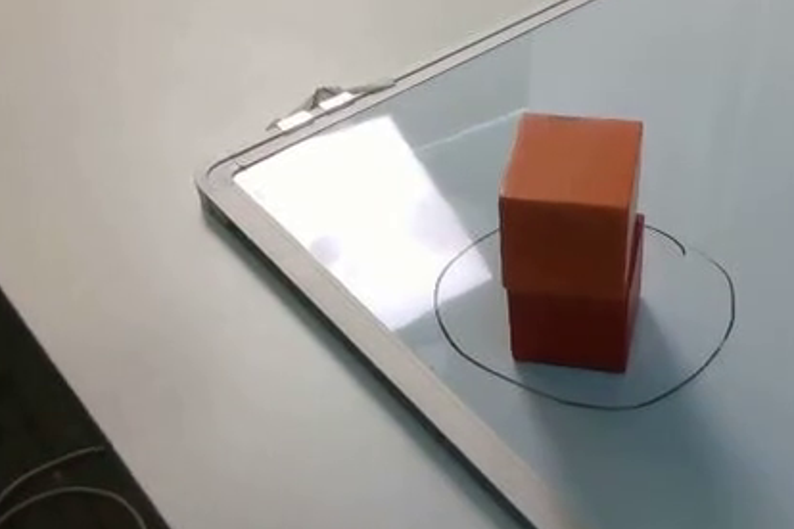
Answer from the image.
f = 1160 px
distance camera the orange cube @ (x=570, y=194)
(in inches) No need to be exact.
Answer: 17
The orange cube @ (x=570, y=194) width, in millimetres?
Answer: 49
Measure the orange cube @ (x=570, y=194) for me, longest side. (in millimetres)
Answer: 69
